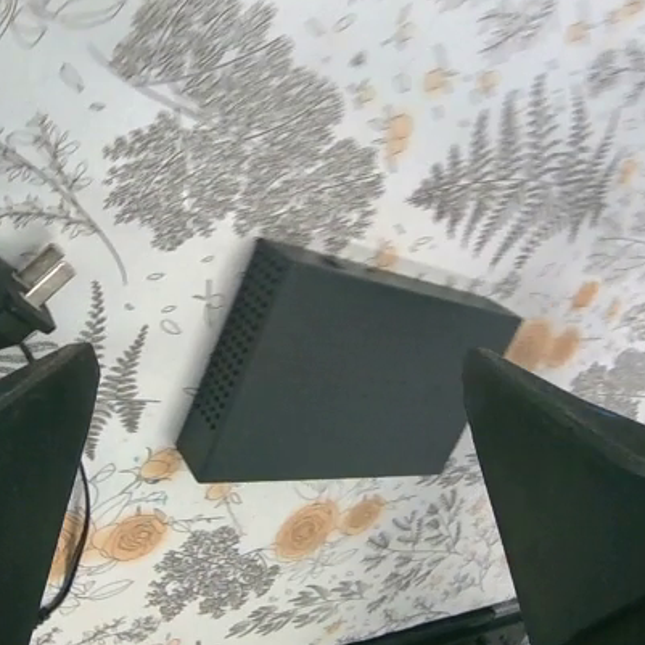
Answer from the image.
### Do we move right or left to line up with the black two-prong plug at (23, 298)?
It's left for the black two-prong plug at (23, 298).

